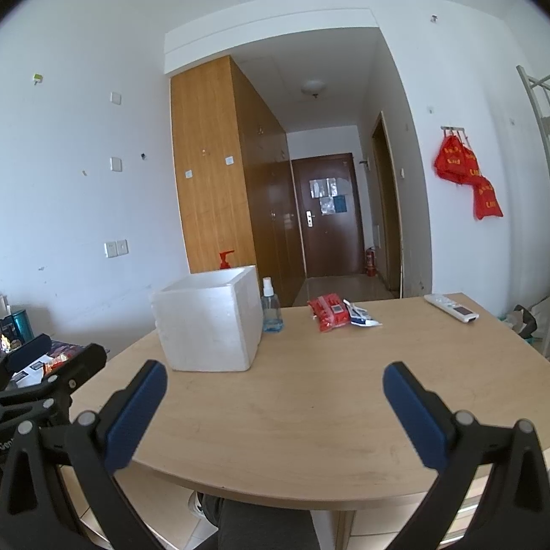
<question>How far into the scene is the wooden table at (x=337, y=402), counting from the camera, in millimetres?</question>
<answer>Approximately 328 millimetres</answer>
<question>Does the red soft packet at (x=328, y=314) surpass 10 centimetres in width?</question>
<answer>No</answer>
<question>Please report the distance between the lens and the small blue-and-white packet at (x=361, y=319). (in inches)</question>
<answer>Approximately 21.3 inches</answer>
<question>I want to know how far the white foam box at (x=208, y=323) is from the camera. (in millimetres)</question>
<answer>Approximately 427 millimetres</answer>
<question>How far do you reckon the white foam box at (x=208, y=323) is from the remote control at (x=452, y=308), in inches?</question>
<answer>Approximately 21.0 inches</answer>
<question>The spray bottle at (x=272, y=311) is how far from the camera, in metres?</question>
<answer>Approximately 0.597 metres</answer>
